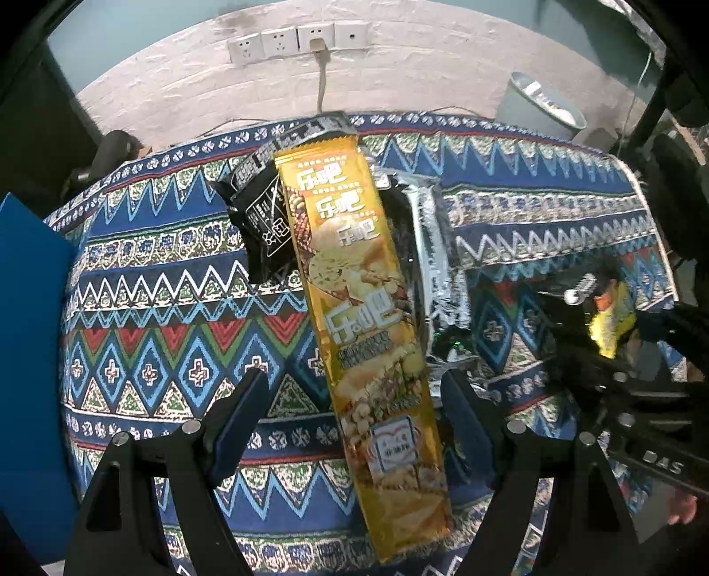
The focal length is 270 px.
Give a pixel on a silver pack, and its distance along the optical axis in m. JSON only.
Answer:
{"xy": [432, 256], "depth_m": 0.138}

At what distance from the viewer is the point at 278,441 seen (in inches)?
5.15

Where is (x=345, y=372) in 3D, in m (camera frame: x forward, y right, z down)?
(0.101, -0.003, 0.028)

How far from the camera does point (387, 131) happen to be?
0.558ft

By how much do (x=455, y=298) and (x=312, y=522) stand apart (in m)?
0.149

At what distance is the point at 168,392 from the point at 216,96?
76.5 centimetres

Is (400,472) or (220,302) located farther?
(220,302)

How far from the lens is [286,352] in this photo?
14.6 centimetres

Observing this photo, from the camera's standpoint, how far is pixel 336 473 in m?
0.127

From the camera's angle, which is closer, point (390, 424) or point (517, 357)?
point (390, 424)

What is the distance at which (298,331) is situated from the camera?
15.0 centimetres

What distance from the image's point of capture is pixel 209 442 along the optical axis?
64 mm

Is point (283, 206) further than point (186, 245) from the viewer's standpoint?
No

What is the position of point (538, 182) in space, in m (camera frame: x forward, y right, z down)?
(0.177, 0.157, -0.099)

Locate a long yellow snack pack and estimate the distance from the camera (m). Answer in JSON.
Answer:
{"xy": [358, 309], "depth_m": 0.105}

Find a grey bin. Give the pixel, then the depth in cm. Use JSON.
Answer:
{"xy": [538, 106], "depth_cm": 38.6}

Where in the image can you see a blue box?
(30, 377)

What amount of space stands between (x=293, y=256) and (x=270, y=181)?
0.043m

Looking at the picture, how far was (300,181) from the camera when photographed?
4.36 inches

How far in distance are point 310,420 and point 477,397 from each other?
8.9 cm

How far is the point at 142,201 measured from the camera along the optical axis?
156 millimetres

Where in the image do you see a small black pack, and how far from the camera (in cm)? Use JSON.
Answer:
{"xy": [266, 217], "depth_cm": 13.3}
